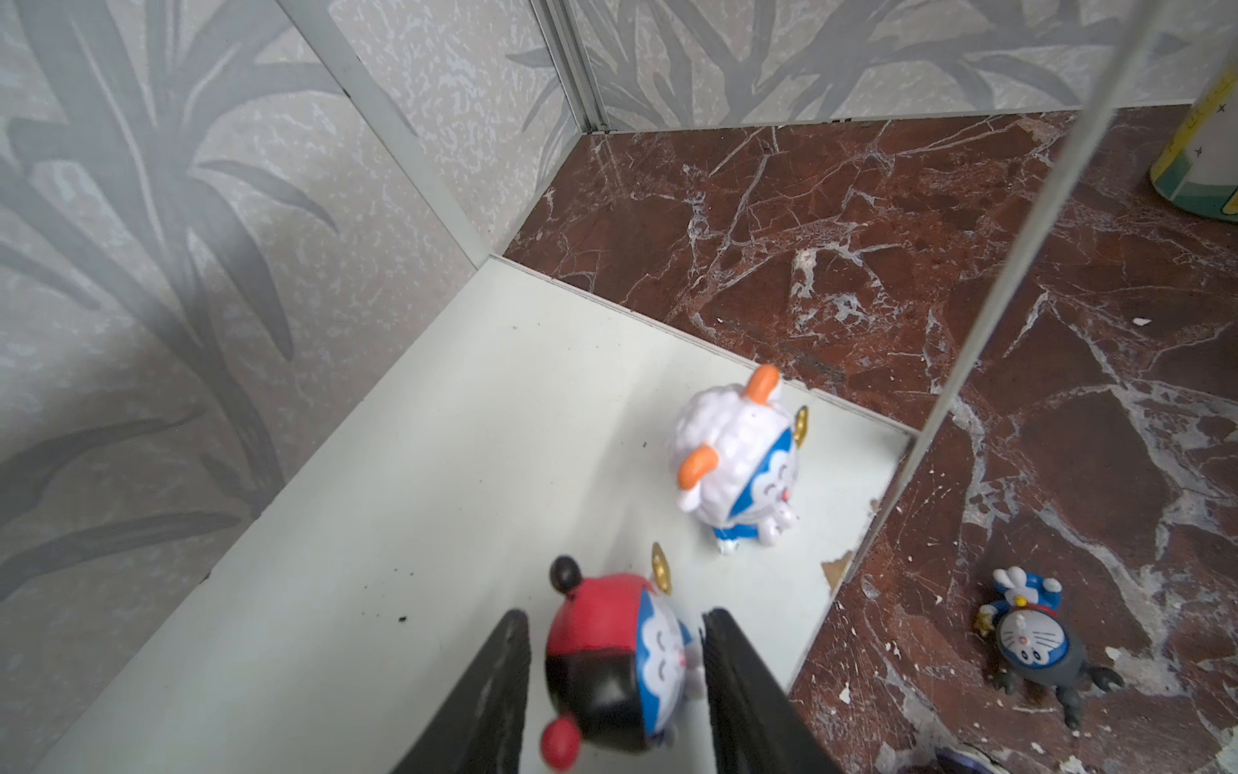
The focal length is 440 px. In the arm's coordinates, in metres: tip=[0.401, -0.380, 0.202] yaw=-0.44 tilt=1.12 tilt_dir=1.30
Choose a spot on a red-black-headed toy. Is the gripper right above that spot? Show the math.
Red-black-headed toy: pixel (603, 663)
Going straight down, the gripper lands at: (613, 636)
Gap right in the image ≈ 0.005 m (as if seen from straight overhead; perspective puts the point's pixel left of the landing spot)
Gap up in the image ≈ -0.006 m
Image right, in the arm's axes = (cos(yaw), sin(yaw)) = (cos(-0.44), sin(-0.44)) = (0.905, -0.426)
Image up, in the arm's axes = (-sin(yaw), cos(yaw)) = (0.426, 0.905)
Move = gap right × image right + gap up × image up = 0.005 × (0.905, -0.426) + (-0.006) × (0.426, 0.905) = (0.002, -0.008) m
Goal = tip + move = (0.401, -0.380) + (0.002, -0.008) = (0.403, -0.388) m
Distance to move = √(0.002² + (-0.008)²) = 0.008 m
Lined up (within 0.02 m)? 0.008 < 0.02, so yes
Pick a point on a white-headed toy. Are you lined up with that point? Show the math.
White-headed toy: pixel (727, 462)
Going straight down, the gripper lands at: (613, 636)
Gap right in the image ≈ 0.031 m
Gap up in the image ≈ 0.026 m
Image right, in the arm's axes = (cos(yaw), sin(yaw)) = (cos(-0.44), sin(-0.44)) = (0.905, -0.426)
Image up, in the arm's axes = (-sin(yaw), cos(yaw)) = (0.426, 0.905)
Move = gap right × image right + gap up × image up = 0.031 × (0.905, -0.426) + 0.026 × (0.426, 0.905) = (0.039, 0.010) m
Goal = tip + move = (0.401, -0.380) + (0.039, 0.010) = (0.440, -0.370) m
Distance to move = √(0.039² + 0.010²) = 0.040 m
Lined up (within 0.02 m)? 0.040 ≥ 0.02, so no
